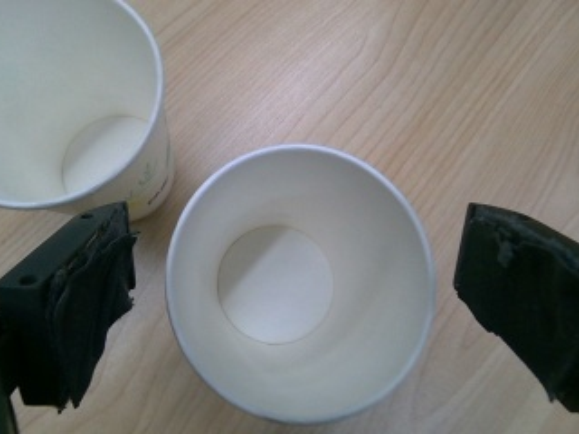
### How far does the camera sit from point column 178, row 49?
20.1 cm

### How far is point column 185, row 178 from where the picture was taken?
18.7 cm

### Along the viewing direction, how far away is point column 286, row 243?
18.6 cm

